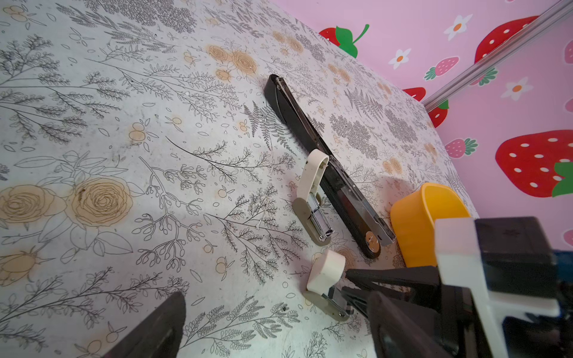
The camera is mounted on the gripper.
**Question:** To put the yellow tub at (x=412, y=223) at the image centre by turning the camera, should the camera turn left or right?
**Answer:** right

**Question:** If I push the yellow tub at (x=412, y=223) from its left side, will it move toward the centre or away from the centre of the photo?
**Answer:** away from the centre

